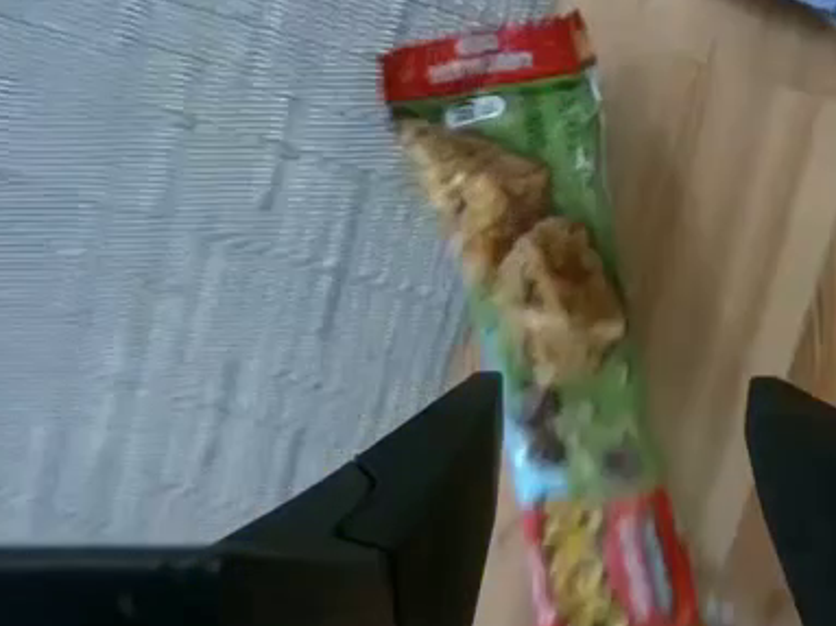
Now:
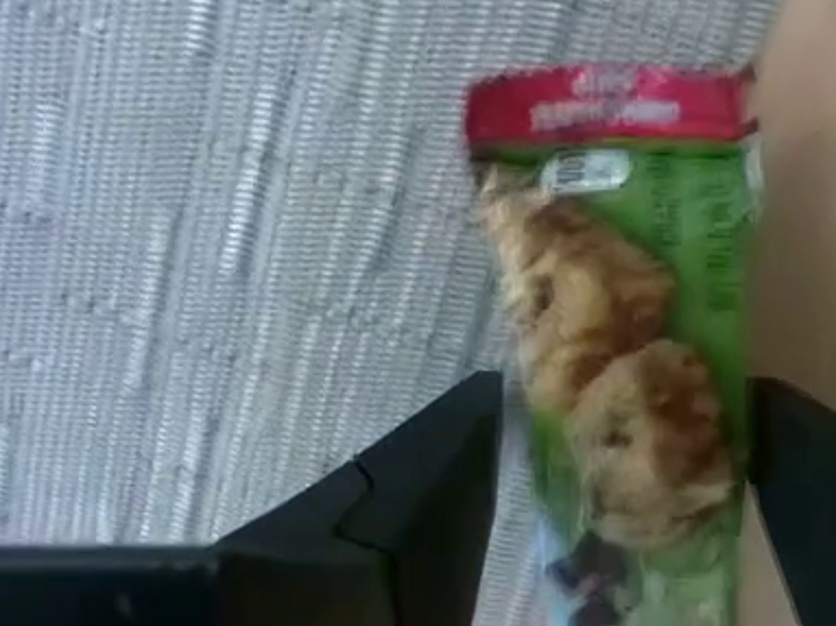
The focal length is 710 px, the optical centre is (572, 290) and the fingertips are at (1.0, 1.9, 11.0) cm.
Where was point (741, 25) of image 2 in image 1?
[533, 10]
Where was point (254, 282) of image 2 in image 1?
[170, 222]
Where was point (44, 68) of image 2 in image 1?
[8, 54]
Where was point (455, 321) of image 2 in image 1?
[330, 244]
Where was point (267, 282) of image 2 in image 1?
[180, 222]
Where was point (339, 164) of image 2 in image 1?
[237, 126]
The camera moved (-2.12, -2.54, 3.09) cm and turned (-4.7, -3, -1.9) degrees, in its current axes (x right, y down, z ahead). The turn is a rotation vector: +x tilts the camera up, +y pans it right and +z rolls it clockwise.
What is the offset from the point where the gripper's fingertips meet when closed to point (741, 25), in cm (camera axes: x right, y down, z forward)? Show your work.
Match in image 1: (533, 10)
Lens distortion: small
Without the rotation = (533, 10) rotated by (4.7, 3, 1.9) degrees = (580, -60)
Disparity in x = 580 - 741 = -161 px
Pixels from centre = 580 - 572 = 8 px
Depth = (focal length * move right - pixels from centre * move ahead) / disparity = (710 * (-2.12) - 8 * 3.09) / (-161) = (-1505.2 - 24.72) / (-161) = -1529.92 / (-161) = 9.5 cm
Right of the camera = (x - centre x) * depth / focal length = (741 - 572) * 9.5 / 710 = 2.3 cm
Down from the camera = (y - centre y) * depth / focal length = (25 - 290) * 9.5 / 710 = -3.5 cm
From the fingertips = (right, down, depth) - fingertips = (2.3, -3.5, 9.5) - (1.0, 1.9, 11.0) = (1.3, -5.4, -1.5) cm
Between the fingers? no
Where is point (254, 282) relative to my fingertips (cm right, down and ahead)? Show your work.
Match in image 1: (170, 222)
Lens distortion: small
Without the rotation = (170, 222) rotated by (4.7, 3, 1.9) degrees = (217, 153)
Disparity in y = 153 - 282 = -129 px
Pixels from centre = 153 - 290 = -137 px
Depth = (focal length * move down - pixels from centre * move ahead) / disparity = (710 * (-2.54) - (-137) * 3.09) / (-129) = (-1803.4 - (-423.33)) / (-129) = -1380.07 / (-129) = 10.7 cm
Right of the camera = (x - centre x) * depth / focal length = (254 - 572) * 10.7 / 710 = -4.8 cm
Down from the camera = (y - centre y) * depth / focal length = (282 - 290) * 10.7 / 710 = -0.1 cm
From the fingertips = (right, down, depth) - fingertips = (-4.8, -0.1, 10.7) - (1.0, 1.9, 11.0) = (-5.8, -2.0, -0.3) cm
Between the fingers? no
